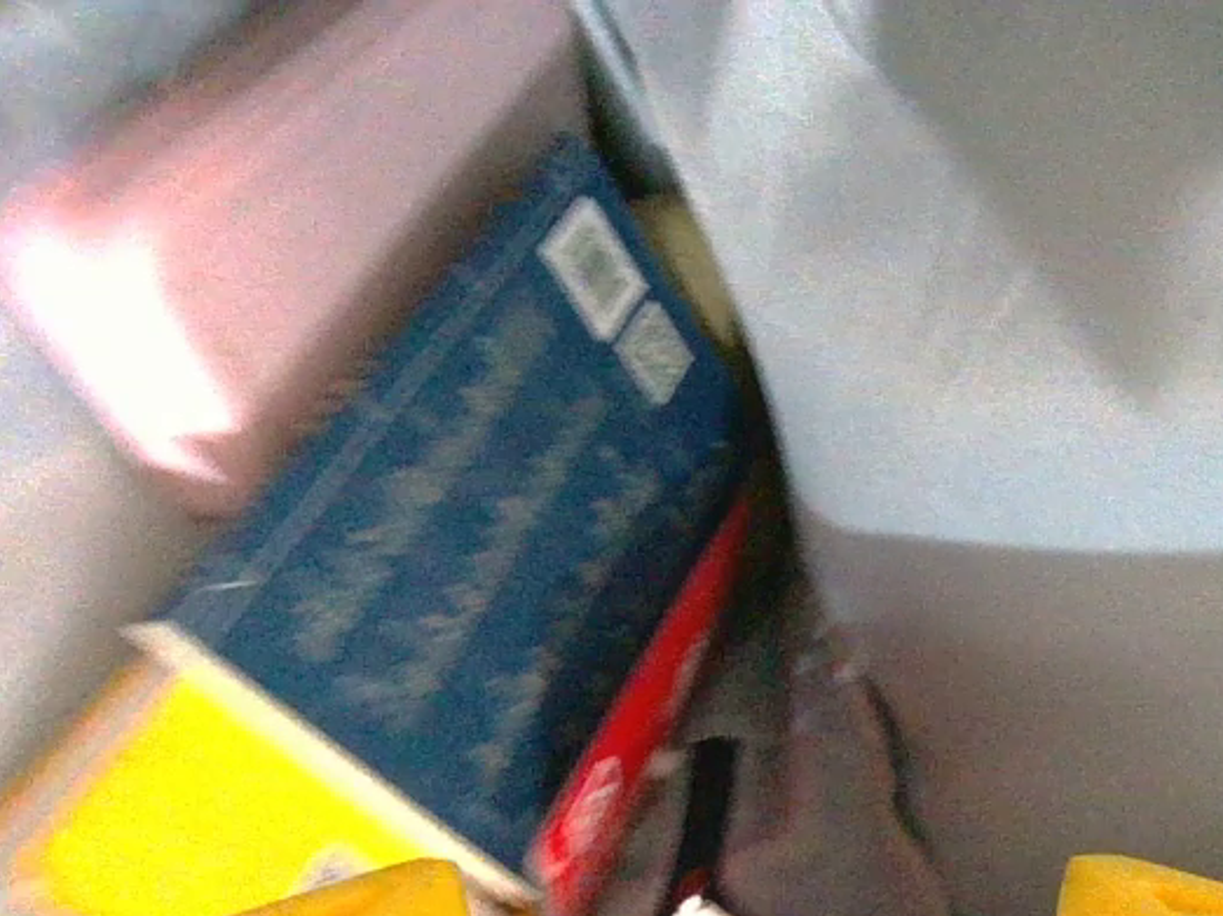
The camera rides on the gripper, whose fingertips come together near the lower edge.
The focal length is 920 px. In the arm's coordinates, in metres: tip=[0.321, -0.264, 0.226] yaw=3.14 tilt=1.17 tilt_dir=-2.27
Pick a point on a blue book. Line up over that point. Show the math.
Blue book: at (448, 584)
Going straight down, the gripper lands at: (63, 883)
Error right in the picture ≈ 0.054 m
Error up in the picture ≈ 0.069 m
Picture right, in the arm's axes = (cos(yaw), sin(yaw)) = (cos(3.14), sin(3.14)) = (-1.000, 0.002)
Picture up, in the arm's axes = (-sin(yaw), cos(yaw)) = (-0.002, -1.000)
Move = error right * picture right + error up * picture up = 0.054 * (-1.000, 0.002) + 0.069 * (-0.002, -1.000) = (-0.054, -0.069) m
Target = tip + move = (0.321, -0.264) + (-0.054, -0.069) = (0.267, -0.333) m
Distance to move = sqrt((-0.054)^2 + (-0.069)^2) = 0.088 m
Lined up to begin with (within 0.02 m)? 0.088 >= 0.02, so no
